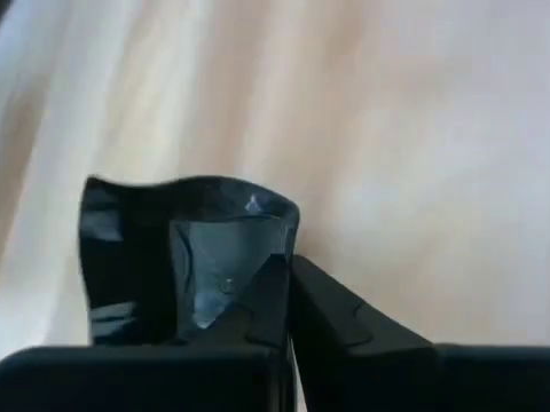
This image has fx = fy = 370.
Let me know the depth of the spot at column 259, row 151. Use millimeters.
177

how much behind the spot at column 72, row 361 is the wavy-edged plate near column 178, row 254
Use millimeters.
88

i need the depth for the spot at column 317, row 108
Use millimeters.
175

